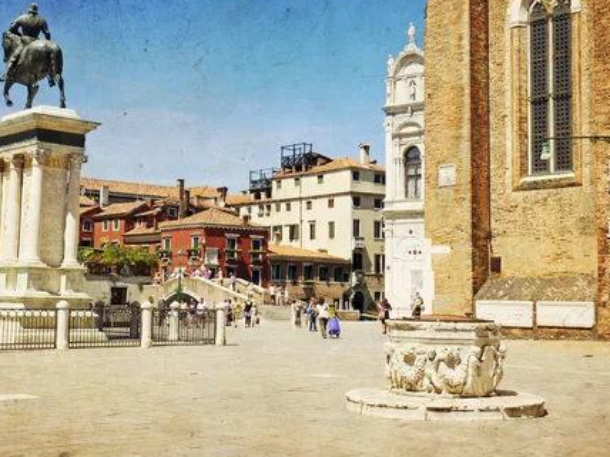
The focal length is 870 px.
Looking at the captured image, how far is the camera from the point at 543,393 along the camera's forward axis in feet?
42.5

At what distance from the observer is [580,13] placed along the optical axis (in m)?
27.4

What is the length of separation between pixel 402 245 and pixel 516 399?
34265 millimetres

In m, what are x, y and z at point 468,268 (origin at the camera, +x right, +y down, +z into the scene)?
(5.21, 1.27, 27.91)

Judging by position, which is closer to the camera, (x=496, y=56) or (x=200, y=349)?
(x=200, y=349)

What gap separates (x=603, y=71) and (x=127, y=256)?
173ft

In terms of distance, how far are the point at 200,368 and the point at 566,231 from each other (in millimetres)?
14391

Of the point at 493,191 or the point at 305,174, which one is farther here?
the point at 305,174

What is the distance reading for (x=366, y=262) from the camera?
76.8 metres

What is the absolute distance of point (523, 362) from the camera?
767 inches

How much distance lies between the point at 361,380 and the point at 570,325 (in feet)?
42.3

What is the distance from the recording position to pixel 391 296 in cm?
4278

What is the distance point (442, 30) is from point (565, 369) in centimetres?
1493

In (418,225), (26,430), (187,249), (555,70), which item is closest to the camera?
(26,430)

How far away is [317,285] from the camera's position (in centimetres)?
7412

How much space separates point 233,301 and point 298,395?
41.8 m

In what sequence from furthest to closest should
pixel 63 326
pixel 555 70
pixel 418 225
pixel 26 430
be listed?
pixel 418 225, pixel 555 70, pixel 63 326, pixel 26 430

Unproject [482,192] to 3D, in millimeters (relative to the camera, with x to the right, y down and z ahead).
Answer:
(5840, -1175, 28750)

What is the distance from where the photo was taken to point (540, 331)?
86.8 feet

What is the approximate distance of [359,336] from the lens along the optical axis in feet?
111

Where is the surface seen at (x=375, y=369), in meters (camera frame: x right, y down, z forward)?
(1.42, 2.84, 17.52)

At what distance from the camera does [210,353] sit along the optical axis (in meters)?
21.7

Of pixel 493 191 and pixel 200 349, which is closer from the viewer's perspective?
pixel 200 349
